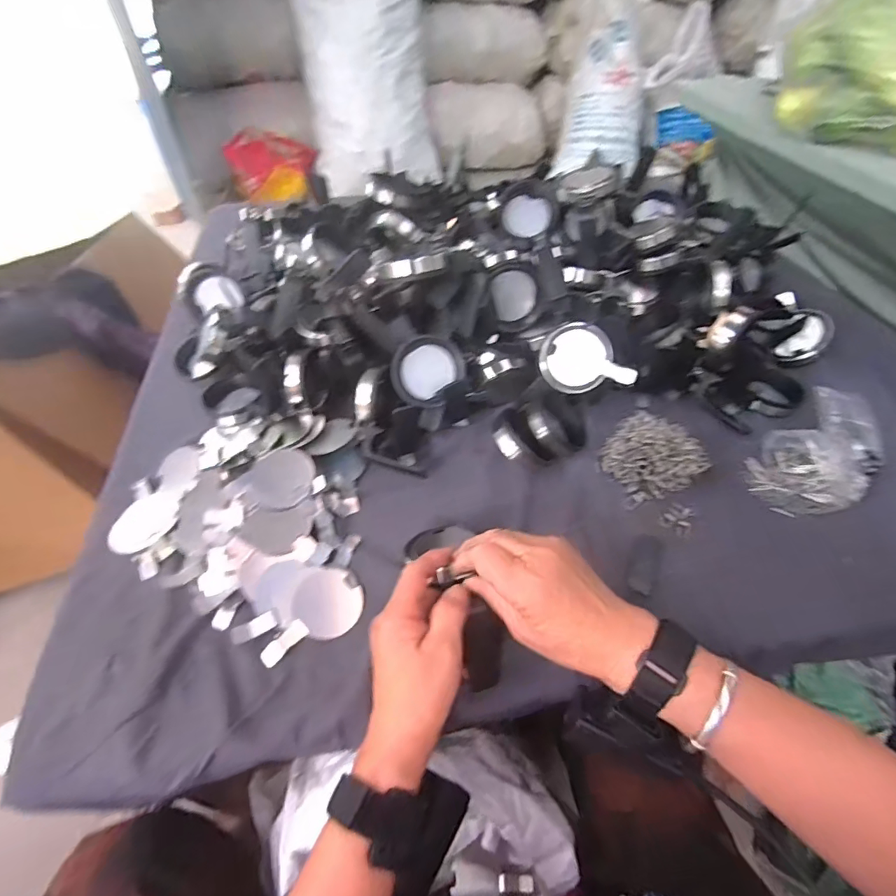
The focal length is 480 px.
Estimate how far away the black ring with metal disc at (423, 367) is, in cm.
49.4
